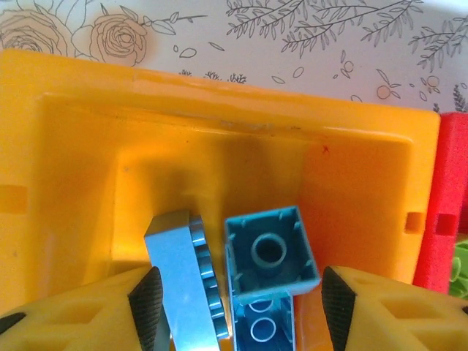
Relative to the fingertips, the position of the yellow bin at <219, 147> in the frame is higher.
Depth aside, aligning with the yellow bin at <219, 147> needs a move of 1.1 cm to the left and 2.0 cm up.
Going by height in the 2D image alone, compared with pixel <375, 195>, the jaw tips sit lower.
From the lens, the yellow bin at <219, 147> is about 14.8 cm away.
